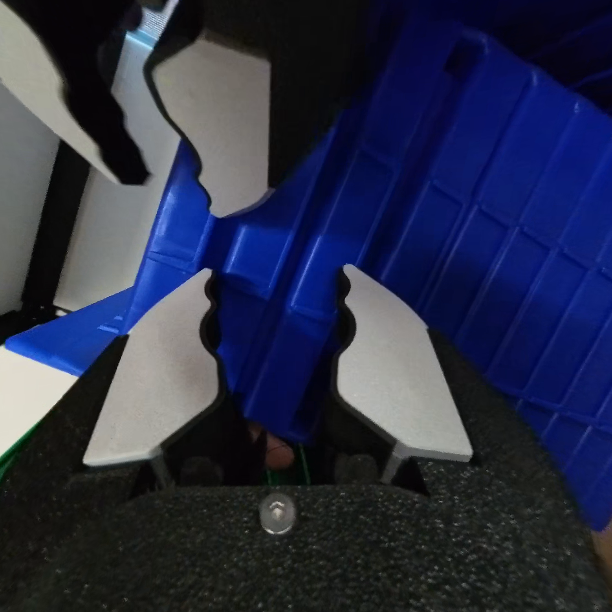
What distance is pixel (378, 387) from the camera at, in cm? The estimated depth of pixel (378, 387) from the camera is 7.7 cm.
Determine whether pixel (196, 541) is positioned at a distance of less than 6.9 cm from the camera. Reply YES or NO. YES.
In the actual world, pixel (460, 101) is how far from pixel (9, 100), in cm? The straight-line distance between pixel (460, 101) and pixel (9, 100) is 57.9 cm.
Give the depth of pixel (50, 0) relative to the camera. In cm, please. Pixel (50, 0) sits 5.6 cm from the camera.
